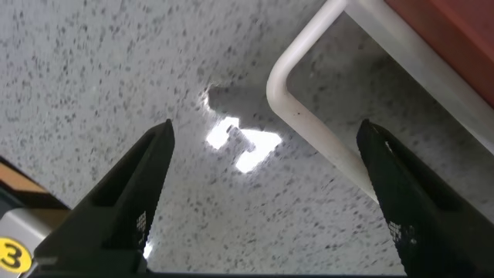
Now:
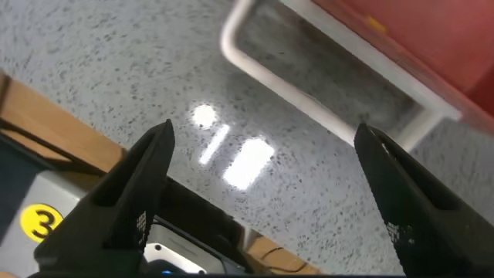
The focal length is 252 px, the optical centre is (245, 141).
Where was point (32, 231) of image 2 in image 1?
[2, 259]
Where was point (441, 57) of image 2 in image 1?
hidden
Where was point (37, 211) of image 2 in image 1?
[6, 244]
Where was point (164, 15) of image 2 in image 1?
[125, 110]
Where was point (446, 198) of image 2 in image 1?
on the gripper
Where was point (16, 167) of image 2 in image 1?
out of view
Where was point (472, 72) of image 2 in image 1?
hidden
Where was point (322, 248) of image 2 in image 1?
out of view
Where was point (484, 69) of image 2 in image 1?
hidden
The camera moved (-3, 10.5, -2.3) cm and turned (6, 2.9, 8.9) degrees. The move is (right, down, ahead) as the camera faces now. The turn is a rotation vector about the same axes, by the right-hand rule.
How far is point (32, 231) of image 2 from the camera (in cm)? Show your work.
In image 1: (2, 259)
Lens distortion: small
Without the rotation = (2, 259) rotated by (-6, -2.9, -8.9) degrees = (-16, 343)
Shift in y = 343 - 231 = 112 px
Pixels from centre = 343 - 141 = 202 px
Depth = (focal length × move down - pixels from centre × move ahead) / shift = (252 × 10.5 - 202 × (-2.3)) / 112 = (2646 - (-464.6)) / 112 = 3110.6 / 112 = 27.8 cm
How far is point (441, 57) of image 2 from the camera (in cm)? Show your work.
In image 1: hidden, so can't triangulate
Depth by eye ≈ 18.1 cm
